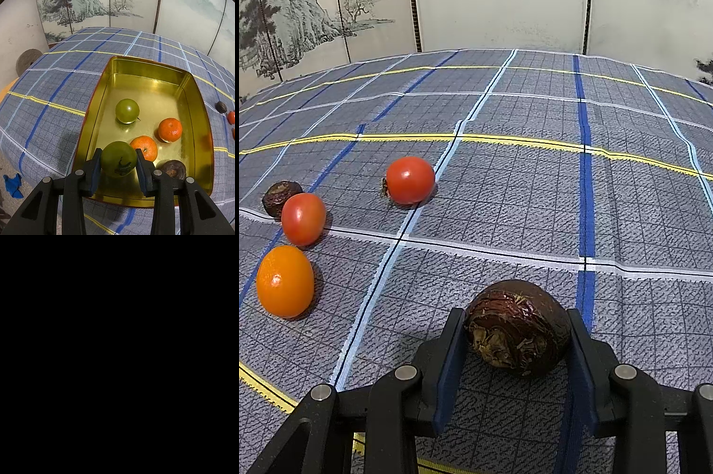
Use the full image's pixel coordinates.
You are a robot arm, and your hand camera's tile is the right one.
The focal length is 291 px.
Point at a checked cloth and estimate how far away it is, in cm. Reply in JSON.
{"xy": [656, 206], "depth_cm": 17.5}
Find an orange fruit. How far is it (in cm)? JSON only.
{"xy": [284, 280], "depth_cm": 10.8}
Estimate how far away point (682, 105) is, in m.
0.303
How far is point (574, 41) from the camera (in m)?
0.651
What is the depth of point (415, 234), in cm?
16.1
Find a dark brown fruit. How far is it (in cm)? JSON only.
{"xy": [518, 329], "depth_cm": 9.1}
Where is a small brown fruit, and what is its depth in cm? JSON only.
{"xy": [278, 198], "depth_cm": 15.8}
